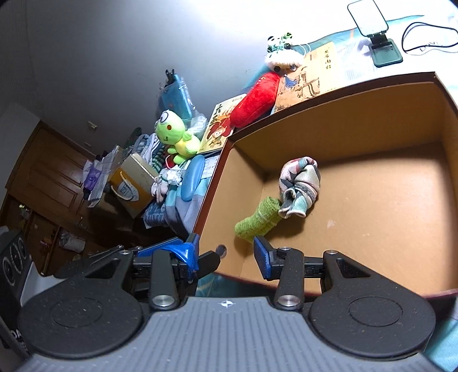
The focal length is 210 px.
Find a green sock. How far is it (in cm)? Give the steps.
Location: (259, 219)
Endpoints: (241, 238), (280, 202)
Size in the image = sqrt((280 - 241)^2 + (238 - 202)^2) = 53 px
Actual size: about 7.5 cm
Depth = focal length * actual size / size in the image = 210 * 7.5 / 53 = 29.7 cm
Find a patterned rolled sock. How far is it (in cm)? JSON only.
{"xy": [299, 183], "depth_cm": 27.7}
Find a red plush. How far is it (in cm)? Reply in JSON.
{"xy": [253, 97], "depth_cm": 49.2}
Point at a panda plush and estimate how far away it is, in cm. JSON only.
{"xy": [279, 57], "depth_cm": 46.8}
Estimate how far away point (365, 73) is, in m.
0.315
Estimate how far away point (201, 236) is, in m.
0.282
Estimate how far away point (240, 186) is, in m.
0.344
